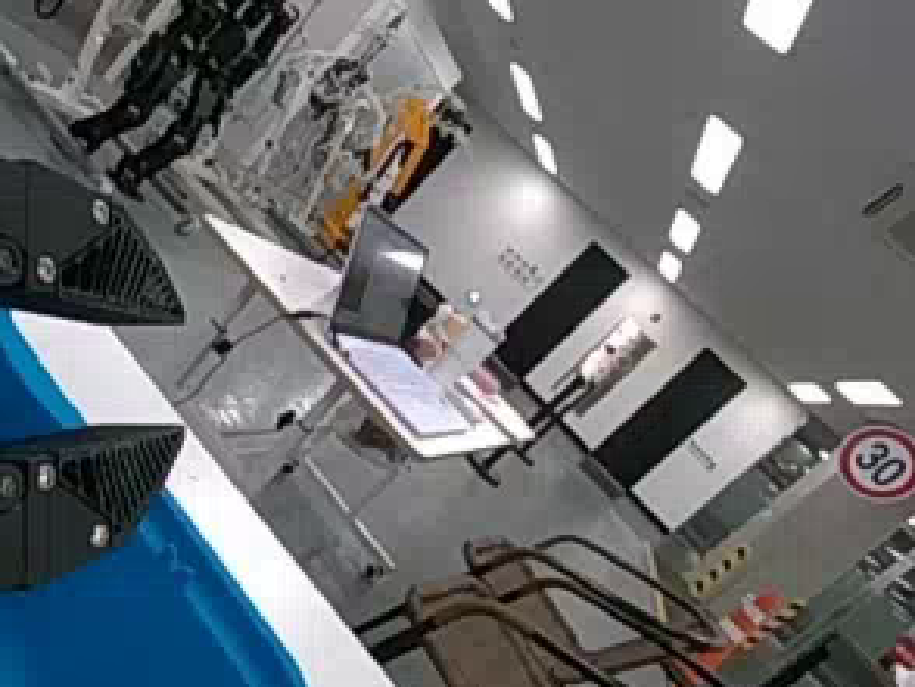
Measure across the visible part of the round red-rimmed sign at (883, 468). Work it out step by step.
True span: about 45.1 cm
Endpoints: (883, 427), (883, 502)
Span in the image = 502 - 427 = 75 px
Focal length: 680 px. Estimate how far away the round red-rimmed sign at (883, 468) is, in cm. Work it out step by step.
Depth = focal length * true span / span in the image = 680 * 45.1 / 75 = 408.9 cm
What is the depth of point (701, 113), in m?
4.58
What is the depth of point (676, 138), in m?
5.16
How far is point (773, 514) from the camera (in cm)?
713.8
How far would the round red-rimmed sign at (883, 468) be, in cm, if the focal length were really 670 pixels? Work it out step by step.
Depth = focal length * true span / span in the image = 670 * 45.1 / 75 = 402.9 cm
